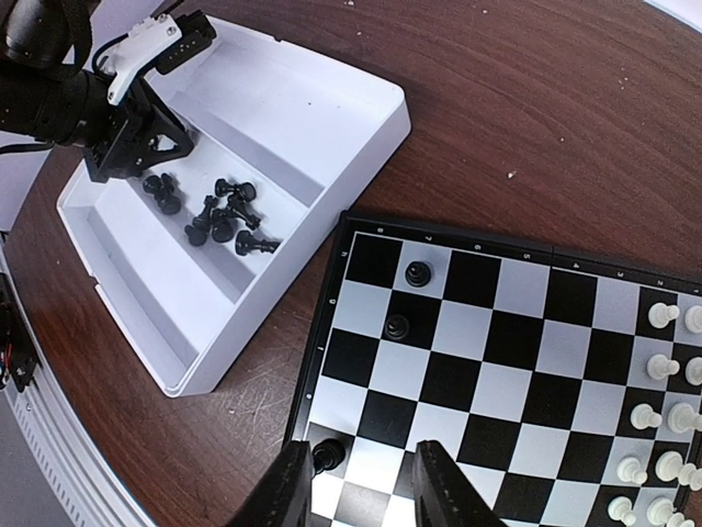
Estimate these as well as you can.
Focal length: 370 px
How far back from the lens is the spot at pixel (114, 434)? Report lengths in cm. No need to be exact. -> The spot at pixel (114, 434) has a depth from the camera of 28 cm.
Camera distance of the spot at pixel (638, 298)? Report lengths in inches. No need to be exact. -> From the lens, the spot at pixel (638, 298) is about 7 in away.
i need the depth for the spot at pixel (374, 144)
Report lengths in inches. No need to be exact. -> The spot at pixel (374, 144) appears at a camera distance of 9 in.
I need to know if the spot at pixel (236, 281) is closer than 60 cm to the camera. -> yes
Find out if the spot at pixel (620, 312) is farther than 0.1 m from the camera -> yes
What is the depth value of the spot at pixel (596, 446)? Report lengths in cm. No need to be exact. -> The spot at pixel (596, 446) is at a depth of 17 cm.
